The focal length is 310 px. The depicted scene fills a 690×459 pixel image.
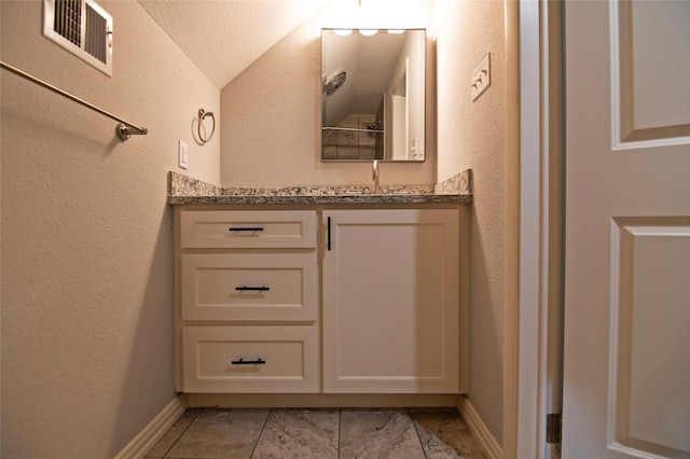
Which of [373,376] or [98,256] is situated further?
[373,376]

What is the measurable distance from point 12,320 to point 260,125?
4.63ft

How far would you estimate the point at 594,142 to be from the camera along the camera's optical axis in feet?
2.68

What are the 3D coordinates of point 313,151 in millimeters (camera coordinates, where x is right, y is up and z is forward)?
(-185, 454, 1816)

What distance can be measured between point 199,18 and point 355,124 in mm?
873

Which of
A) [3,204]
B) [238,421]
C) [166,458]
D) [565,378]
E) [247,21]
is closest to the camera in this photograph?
[3,204]

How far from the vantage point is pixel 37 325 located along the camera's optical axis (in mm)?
711

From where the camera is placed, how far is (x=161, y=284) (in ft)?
3.91

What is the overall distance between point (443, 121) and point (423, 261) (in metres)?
0.79

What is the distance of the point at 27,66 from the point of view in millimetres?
691

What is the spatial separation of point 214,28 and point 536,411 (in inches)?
72.7

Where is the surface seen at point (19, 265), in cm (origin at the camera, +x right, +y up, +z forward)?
(-71, -8, 68)

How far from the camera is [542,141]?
88 centimetres

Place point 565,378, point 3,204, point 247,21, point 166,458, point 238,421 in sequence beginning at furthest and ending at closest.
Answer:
point 247,21
point 238,421
point 166,458
point 565,378
point 3,204

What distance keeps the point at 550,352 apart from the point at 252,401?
44.4 inches

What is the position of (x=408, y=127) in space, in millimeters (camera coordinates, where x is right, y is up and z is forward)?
(360, 582, 1785)

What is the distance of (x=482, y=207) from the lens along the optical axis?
1.12 metres

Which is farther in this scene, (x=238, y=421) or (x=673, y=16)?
(x=238, y=421)

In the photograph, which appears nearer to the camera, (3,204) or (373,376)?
(3,204)

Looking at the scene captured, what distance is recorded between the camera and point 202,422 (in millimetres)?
1226

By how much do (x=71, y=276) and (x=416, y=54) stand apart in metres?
1.82

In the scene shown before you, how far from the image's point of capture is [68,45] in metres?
0.78

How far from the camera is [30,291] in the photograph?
0.70 m
